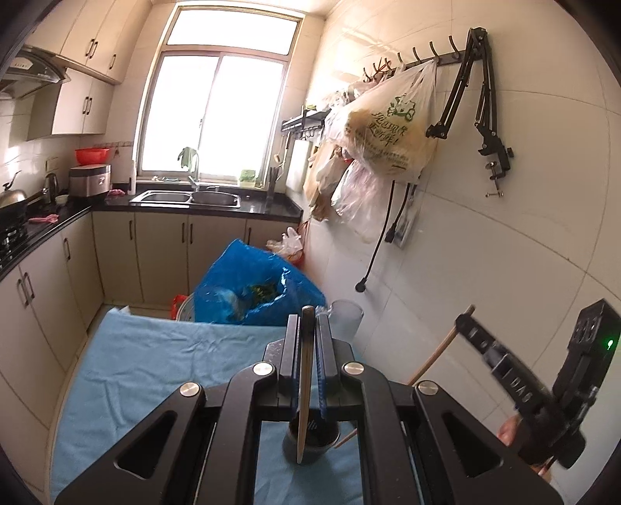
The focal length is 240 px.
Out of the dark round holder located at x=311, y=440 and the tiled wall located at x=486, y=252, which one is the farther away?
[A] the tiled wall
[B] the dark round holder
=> [A] the tiled wall
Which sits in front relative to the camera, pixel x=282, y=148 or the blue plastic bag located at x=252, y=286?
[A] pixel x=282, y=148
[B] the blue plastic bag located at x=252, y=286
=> [B] the blue plastic bag located at x=252, y=286
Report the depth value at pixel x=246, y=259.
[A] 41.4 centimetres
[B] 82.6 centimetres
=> [B] 82.6 centimetres
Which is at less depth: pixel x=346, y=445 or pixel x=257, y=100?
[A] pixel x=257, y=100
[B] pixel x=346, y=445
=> [B] pixel x=346, y=445
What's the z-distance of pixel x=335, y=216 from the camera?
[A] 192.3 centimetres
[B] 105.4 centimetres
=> [B] 105.4 centimetres
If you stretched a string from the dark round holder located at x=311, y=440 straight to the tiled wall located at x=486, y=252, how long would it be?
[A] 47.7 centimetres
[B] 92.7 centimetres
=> [A] 47.7 centimetres
